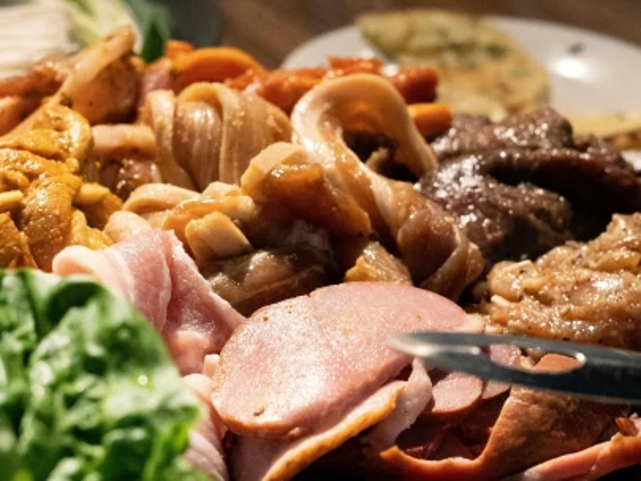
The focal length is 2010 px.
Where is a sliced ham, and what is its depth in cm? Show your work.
Pixel: (320, 355)
Opposite edges: (216, 405), (450, 301)
Size in pixels = sqrt((450 - 216)**2 + (405 - 301)**2) = 256 px
Actual size ~ 6.9 cm
Depth = focal length * actual size / size in pixels = 2010 * 6.9 / 256 = 54.2 cm
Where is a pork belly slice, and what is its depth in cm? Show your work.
Pixel: (160, 291)
Opposite edges: (70, 247), (227, 339)
Size in pixels = sqrt((227 - 70)**2 + (339 - 247)**2) = 182 px
Actual size ~ 5.0 cm
Depth = focal length * actual size / size in pixels = 2010 * 5.0 / 182 = 55.2 cm
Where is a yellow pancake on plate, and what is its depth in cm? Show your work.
Pixel: (461, 59)
Opposite edges: (358, 16), (548, 97)
Size in pixels = sqrt((548 - 358)**2 + (97 - 16)**2) = 207 px
Actual size ~ 8.4 cm
Depth = focal length * actual size / size in pixels = 2010 * 8.4 / 207 = 81.6 cm
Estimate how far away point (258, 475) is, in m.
0.524
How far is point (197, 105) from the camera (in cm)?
63.3
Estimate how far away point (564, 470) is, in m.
0.527
